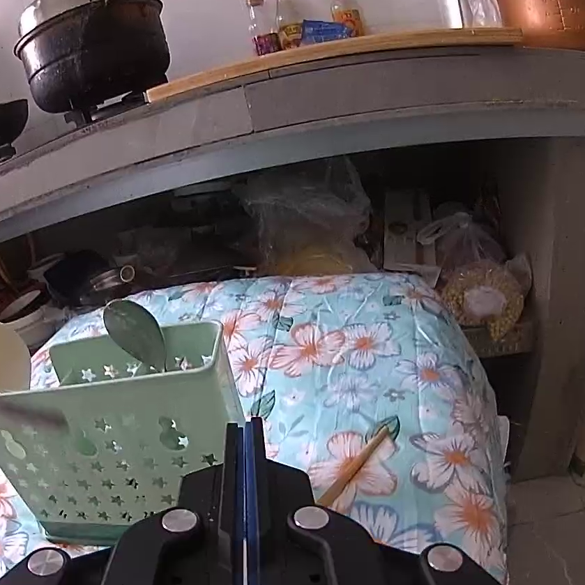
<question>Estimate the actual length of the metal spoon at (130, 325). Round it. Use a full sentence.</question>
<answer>Judging from the image, the metal spoon at (130, 325) is about 5 centimetres long.</answer>
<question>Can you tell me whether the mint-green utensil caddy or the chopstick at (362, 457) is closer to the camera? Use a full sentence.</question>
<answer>For the mint-green utensil caddy versus the chopstick at (362, 457), closer to the camera is the mint-green utensil caddy.</answer>
